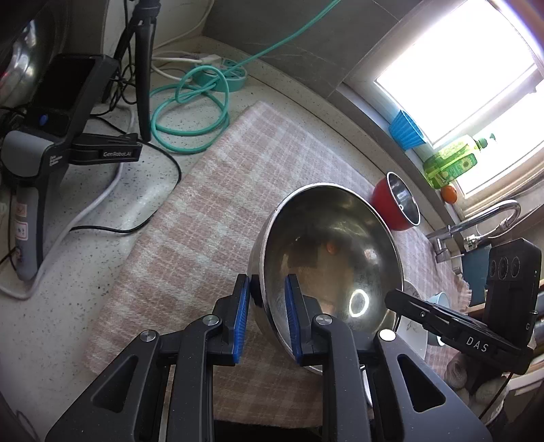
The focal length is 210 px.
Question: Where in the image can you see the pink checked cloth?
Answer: column 218, row 211

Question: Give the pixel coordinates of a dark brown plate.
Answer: I don't see the dark brown plate anywhere in the frame.

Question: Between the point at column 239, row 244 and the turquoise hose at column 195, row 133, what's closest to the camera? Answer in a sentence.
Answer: For the point at column 239, row 244 versus the turquoise hose at column 195, row 133, closer to the camera is the point at column 239, row 244.

